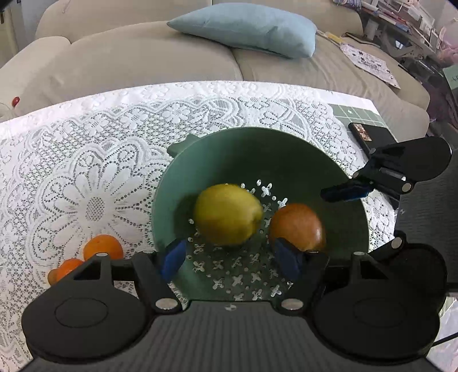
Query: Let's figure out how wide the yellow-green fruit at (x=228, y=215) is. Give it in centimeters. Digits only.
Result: 6.6
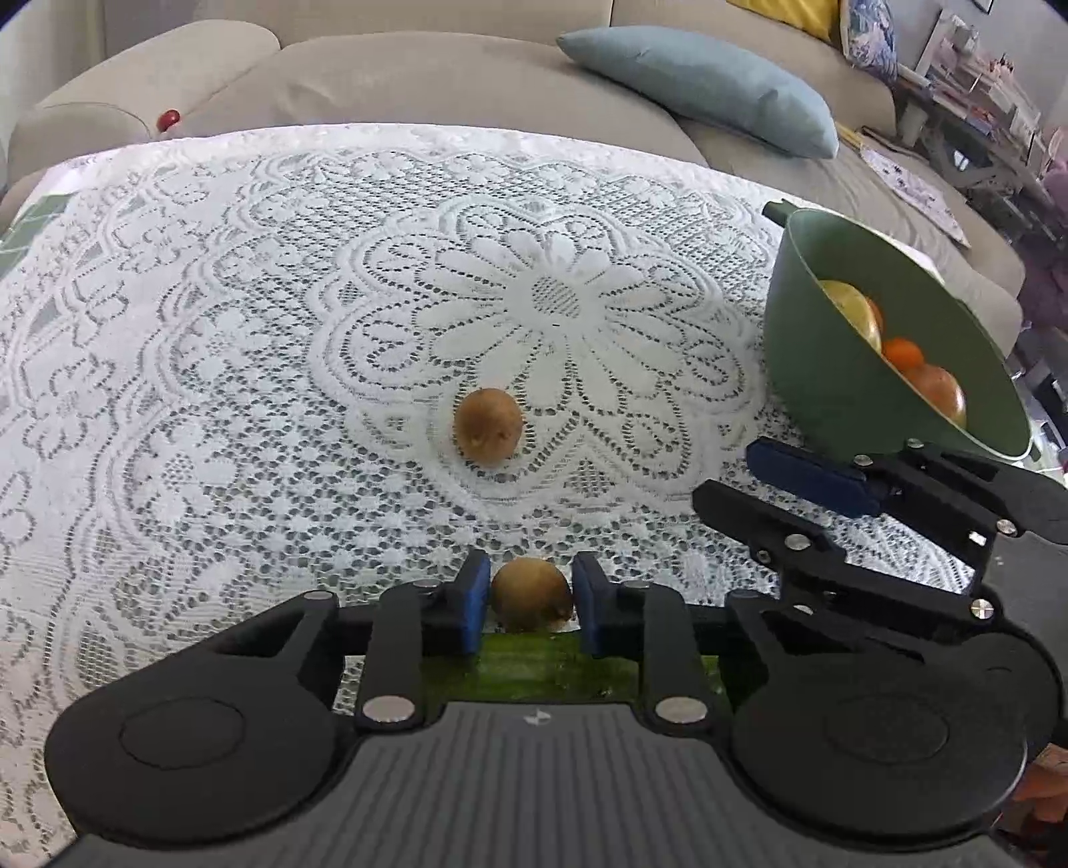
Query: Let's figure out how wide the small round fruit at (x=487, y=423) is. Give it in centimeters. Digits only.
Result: 2.6
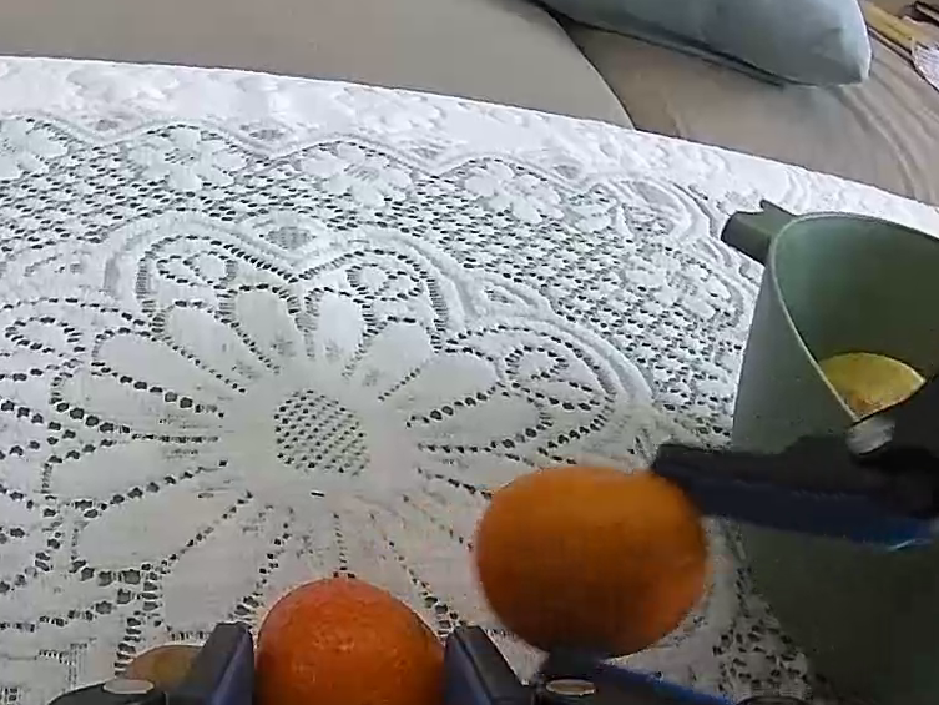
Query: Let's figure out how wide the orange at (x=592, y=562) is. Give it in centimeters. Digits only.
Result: 4.3
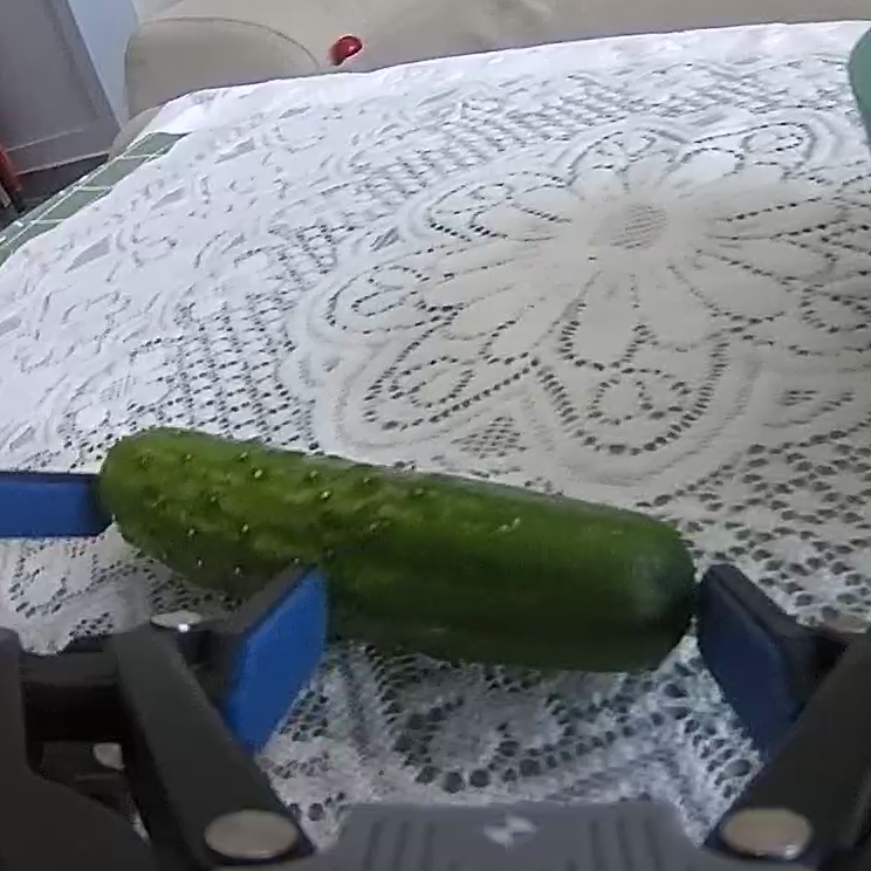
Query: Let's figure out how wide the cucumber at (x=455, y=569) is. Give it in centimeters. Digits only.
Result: 3.1
